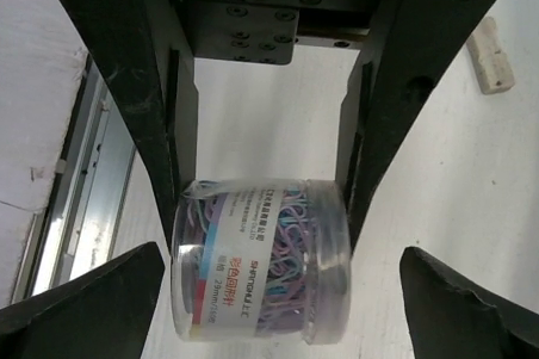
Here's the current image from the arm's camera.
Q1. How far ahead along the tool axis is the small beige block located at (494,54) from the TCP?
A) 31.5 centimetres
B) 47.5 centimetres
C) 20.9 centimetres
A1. C) 20.9 centimetres

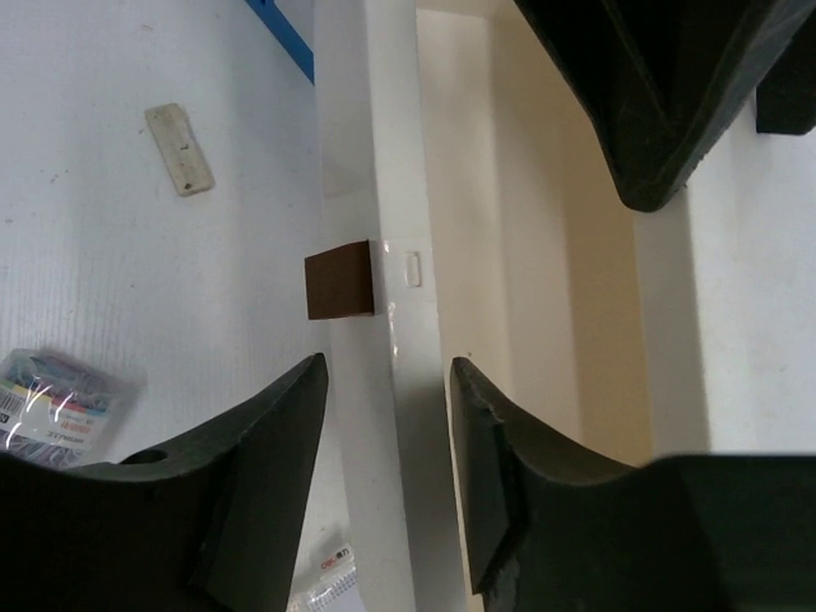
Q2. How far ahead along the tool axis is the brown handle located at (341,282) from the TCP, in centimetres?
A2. 1.4 centimetres.

